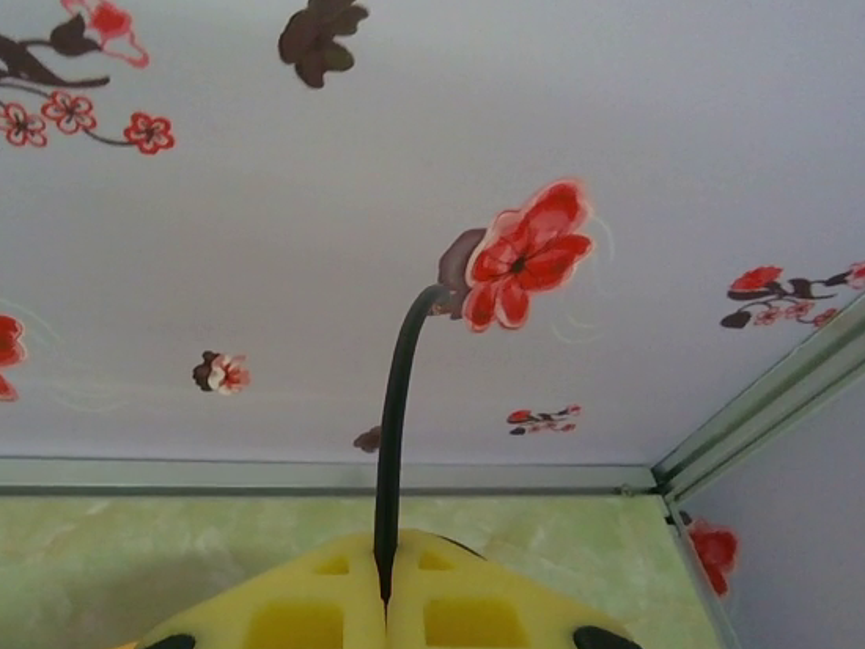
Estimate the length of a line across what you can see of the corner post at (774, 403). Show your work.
Real size ≈ 4.0 cm
Endpoints: (756, 382), (789, 422)
Size in pixels = √((789 − 756)² + (422 − 382)²) = 52 px
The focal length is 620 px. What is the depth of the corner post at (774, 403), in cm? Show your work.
Depth = focal length × real size / size in pixels = 620 × 4.0 / 52 = 47.7 cm
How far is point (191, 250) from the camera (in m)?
0.325
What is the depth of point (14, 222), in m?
0.297
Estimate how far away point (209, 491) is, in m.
0.458
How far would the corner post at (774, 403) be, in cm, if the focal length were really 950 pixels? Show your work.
Depth = focal length × real size / size in pixels = 950 × 4.0 / 52 = 73.1 cm
